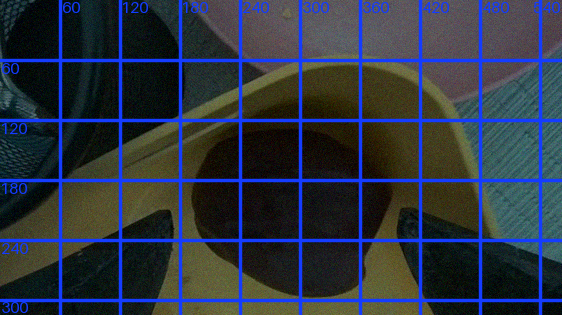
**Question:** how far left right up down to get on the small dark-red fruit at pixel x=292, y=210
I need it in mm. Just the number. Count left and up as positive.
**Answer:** -1, 5

